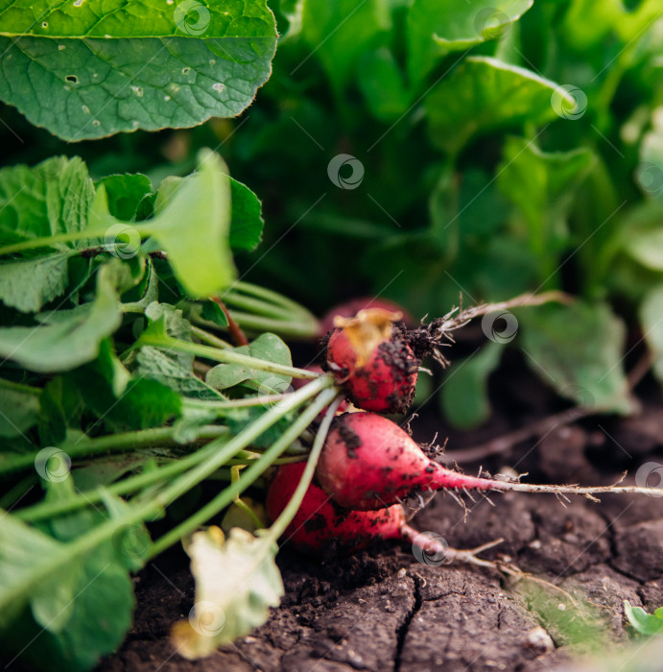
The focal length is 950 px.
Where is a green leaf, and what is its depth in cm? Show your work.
Pixel: (196, 227)
Edges: (198, 296), (200, 154)
Size in the image = √((200 - 198)² + (296 - 154)²) = 142 px
True size ≈ 4.0 cm
Distance from the camera = focal length · true size / size in the image = 950 · 4.0 / 142 = 26.8 cm
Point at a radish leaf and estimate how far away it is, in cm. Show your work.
Pixel: (485, 100)
Edges: (428, 115), (555, 84)
Size in the image = √((555 - 428)² + (115 - 84)²) = 131 px
True size ≈ 5.6 cm
Distance from the camera = focal length · true size / size in the image = 950 · 5.6 / 131 = 40.6 cm
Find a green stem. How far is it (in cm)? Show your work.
Pixel: (116, 488)
Edges: (20, 518), (218, 449)
Size in the image = √((218 - 20)² + (518 - 449)²) = 210 px
True size ≈ 6.2 cm
Distance from the camera = focal length · true size / size in the image = 950 · 6.2 / 210 = 28.0 cm
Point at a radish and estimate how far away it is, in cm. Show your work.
Pixel: (397, 349)
Edges: (334, 374), (558, 292)
Size in the image = √((558 - 334)² + (374 - 292)²) = 239 px
True size ≈ 8.2 cm
Distance from the camera = focal length · true size / size in the image = 950 · 8.2 / 239 = 32.6 cm
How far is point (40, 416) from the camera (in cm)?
30.5
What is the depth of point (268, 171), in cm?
47.9
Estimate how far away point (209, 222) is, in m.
0.260
